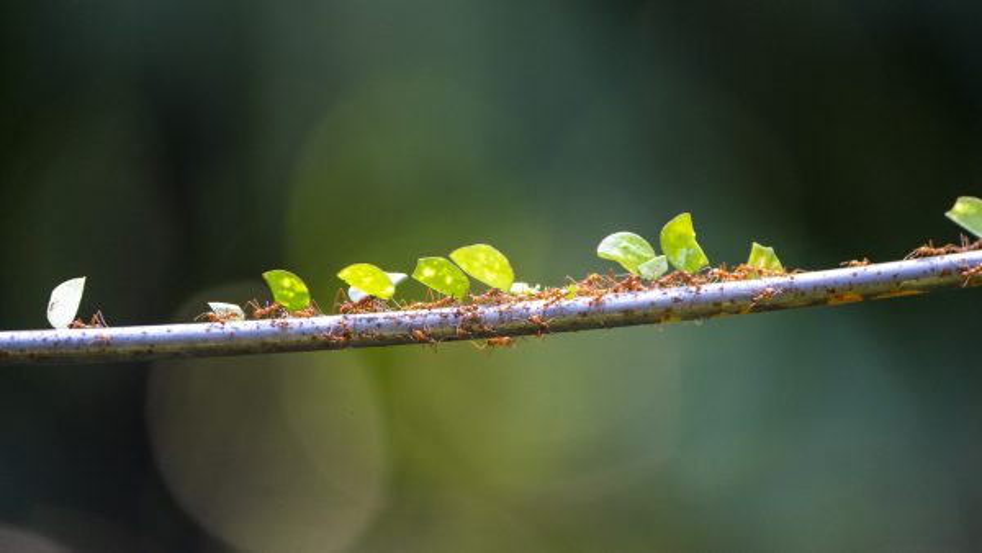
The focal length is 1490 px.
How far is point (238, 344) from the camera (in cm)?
30.2
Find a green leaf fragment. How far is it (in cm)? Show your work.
Position in the image: (485, 265)
Opposite edges: (455, 249), (513, 280)
Span in pixels = √((513 − 455)² + (280 − 249)²) = 66 px
True span ≈ 1.4 cm
Depth = focal length × true span / span in pixels = 1490 × 1.4 / 66 = 31.6 cm
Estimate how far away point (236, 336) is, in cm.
30.2
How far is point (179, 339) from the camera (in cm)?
30.3
